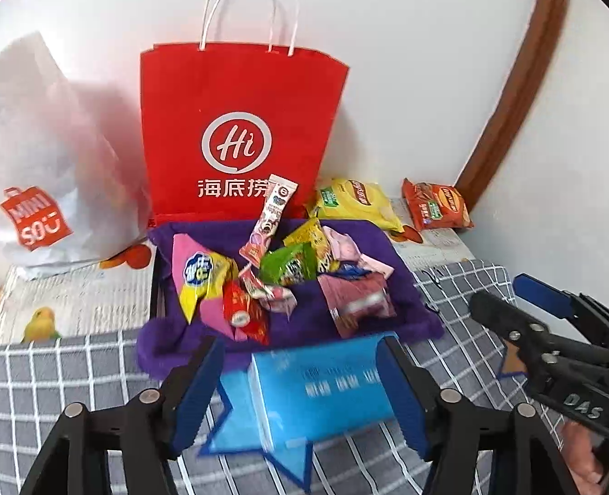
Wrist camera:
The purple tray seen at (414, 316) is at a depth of 33.5 cm.
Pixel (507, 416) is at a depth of 5.9 cm.
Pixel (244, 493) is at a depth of 17.5 cm.
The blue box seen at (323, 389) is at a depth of 21.7 cm.
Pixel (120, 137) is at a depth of 32.5 cm.
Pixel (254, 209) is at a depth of 38.8 cm.
